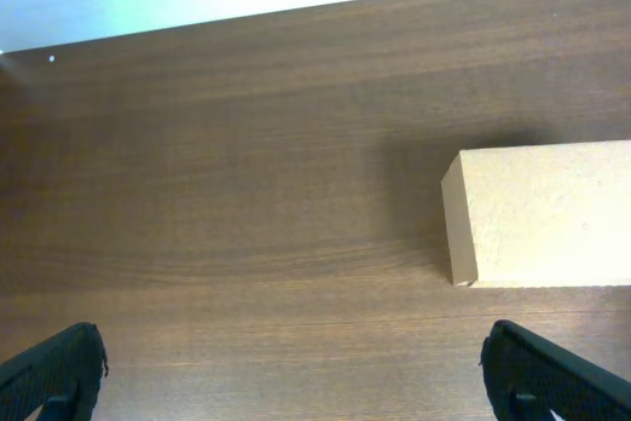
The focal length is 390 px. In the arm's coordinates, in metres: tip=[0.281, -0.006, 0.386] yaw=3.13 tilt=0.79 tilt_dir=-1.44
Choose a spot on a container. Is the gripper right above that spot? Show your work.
Container: pixel (572, 215)
Going straight down, the gripper lands at: (344, 337)
Error right in the picture ≈ 0.223 m
Error up in the picture ≈ 0.113 m
Picture right, in the arm's axes = (cos(yaw), sin(yaw)) = (cos(3.13), sin(3.13)) = (-1.000, 0.012)
Picture up, in the arm's axes = (-sin(yaw), cos(yaw)) = (-0.012, -1.000)
Move = error right × picture right + error up × picture up = 0.223 × (-1.000, 0.012) + 0.113 × (-0.012, -1.000) = (-0.224, -0.110) m
Target = tip + move = (0.281, -0.006) + (-0.224, -0.110) = (0.057, -0.116) m
Distance to move = √((-0.224)² + (-0.110)²) = 0.250 m
Lined up (within 0.02 m)? 0.250 ≥ 0.02, so no
